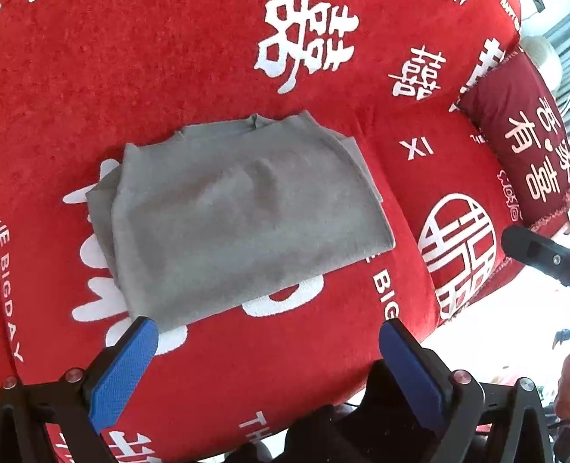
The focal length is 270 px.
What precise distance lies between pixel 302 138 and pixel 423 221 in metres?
0.307

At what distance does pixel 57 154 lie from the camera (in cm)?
26.8

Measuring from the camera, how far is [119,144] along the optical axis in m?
0.331

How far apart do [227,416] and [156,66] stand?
0.482 metres

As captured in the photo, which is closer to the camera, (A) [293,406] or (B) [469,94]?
(A) [293,406]

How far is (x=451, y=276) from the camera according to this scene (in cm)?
49.7

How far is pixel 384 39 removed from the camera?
0.389 m

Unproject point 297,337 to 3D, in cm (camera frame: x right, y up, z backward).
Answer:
(1.9, -14.8, -35.4)

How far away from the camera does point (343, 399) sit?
374 millimetres

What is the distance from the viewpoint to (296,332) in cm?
35.5

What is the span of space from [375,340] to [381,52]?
1.737 feet

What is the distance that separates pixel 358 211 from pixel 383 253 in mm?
87

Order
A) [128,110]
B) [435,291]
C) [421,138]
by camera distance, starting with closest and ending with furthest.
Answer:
[128,110] < [435,291] < [421,138]

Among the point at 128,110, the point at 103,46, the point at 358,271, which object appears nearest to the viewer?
the point at 103,46

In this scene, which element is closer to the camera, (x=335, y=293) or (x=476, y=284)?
(x=335, y=293)

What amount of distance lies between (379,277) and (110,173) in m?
0.464

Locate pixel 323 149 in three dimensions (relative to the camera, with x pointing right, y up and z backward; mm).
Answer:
(69, 142, -445)

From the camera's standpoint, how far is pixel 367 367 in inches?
15.01

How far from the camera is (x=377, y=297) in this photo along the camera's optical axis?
0.406 metres

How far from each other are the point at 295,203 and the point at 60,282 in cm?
37.8

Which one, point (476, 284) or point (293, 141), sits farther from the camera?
point (476, 284)

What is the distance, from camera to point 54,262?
0.952 feet

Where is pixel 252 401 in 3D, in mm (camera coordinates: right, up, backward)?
(-42, -238, -317)
